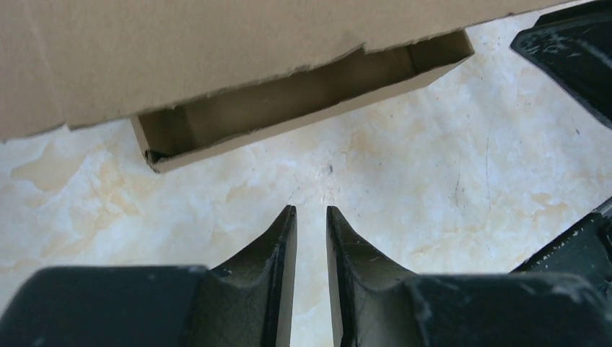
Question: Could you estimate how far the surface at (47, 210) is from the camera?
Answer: 20.3 cm.

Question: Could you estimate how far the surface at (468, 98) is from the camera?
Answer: 32.3 cm.

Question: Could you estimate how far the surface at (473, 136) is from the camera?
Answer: 31.7 cm.

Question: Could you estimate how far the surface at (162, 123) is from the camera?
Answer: 22.1 cm.

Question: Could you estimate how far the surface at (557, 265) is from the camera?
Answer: 31.8 cm.

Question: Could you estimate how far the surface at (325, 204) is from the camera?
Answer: 26.0 cm.

